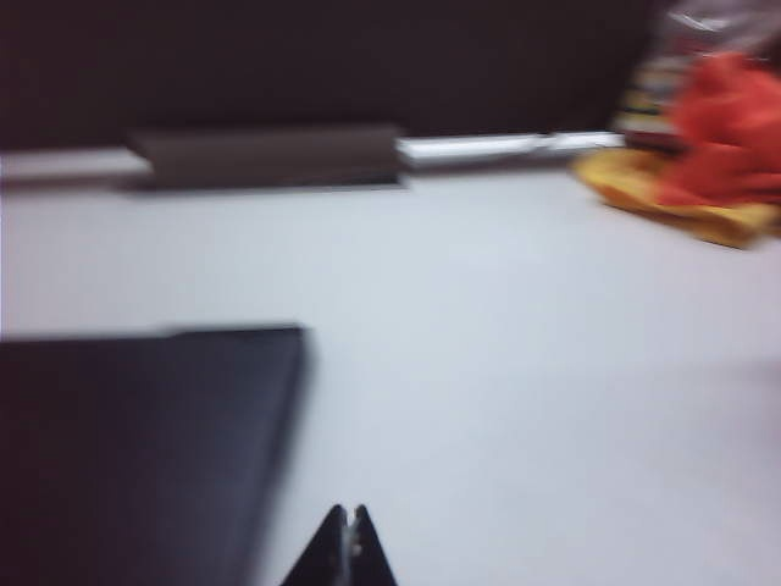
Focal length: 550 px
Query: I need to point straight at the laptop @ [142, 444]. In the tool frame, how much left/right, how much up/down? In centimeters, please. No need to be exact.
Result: Left 13 cm, then down 15 cm
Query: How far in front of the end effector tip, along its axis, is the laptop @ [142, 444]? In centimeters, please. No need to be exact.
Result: 15 cm
